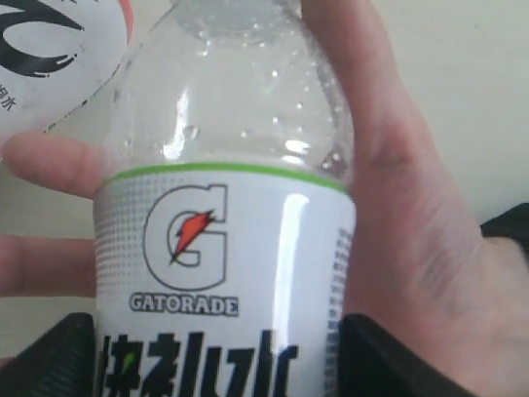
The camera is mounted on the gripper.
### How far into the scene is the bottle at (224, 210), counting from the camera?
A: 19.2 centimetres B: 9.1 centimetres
B

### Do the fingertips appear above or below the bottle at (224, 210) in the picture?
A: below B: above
A

